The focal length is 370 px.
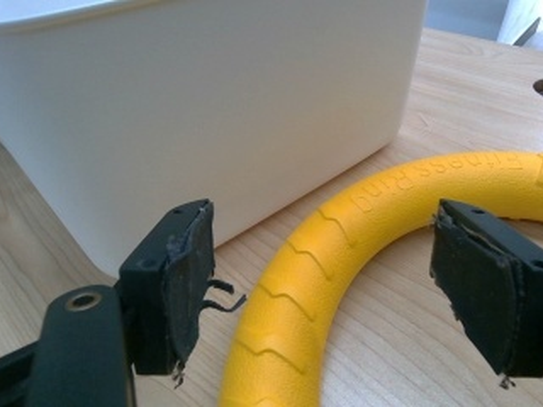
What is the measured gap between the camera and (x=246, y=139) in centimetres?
19.6

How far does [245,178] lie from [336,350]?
0.104 meters

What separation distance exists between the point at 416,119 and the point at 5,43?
29.5 centimetres

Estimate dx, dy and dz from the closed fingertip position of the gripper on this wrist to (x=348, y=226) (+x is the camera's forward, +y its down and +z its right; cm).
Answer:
(7.5, 0.5, 2.5)

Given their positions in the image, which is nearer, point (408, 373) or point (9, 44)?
point (9, 44)

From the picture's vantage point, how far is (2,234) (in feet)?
0.865

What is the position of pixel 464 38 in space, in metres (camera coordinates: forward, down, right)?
(0.440, -0.205, 0.238)

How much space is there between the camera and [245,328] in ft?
0.513

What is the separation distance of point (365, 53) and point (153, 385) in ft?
0.699

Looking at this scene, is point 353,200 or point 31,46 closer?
point 31,46

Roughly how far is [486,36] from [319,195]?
163.8 cm

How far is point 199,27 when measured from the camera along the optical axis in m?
0.149

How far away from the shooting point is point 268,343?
14.6cm

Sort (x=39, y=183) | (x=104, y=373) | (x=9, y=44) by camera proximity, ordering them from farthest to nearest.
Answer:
(x=39, y=183) > (x=9, y=44) > (x=104, y=373)

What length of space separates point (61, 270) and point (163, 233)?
7.43 inches

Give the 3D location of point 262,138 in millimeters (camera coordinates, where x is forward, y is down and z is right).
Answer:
(202, -36, -5)

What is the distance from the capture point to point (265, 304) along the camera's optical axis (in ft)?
0.528

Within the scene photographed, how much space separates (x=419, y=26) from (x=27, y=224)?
0.989 ft

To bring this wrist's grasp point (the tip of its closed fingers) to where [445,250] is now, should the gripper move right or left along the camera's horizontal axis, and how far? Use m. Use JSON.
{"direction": "right", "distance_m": 0.029}

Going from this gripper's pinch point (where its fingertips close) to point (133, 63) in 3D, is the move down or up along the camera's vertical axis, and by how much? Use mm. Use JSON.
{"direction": "up", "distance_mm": 59}

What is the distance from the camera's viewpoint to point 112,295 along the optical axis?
68 millimetres

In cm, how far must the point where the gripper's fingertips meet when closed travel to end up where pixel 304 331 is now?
6.3

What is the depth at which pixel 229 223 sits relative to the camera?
0.736 ft

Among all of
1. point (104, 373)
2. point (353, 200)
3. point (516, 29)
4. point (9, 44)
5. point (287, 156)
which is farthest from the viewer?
point (516, 29)

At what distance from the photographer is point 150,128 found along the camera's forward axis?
16.0cm

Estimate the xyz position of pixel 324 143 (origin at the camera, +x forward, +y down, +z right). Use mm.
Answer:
(239, -39, 35)
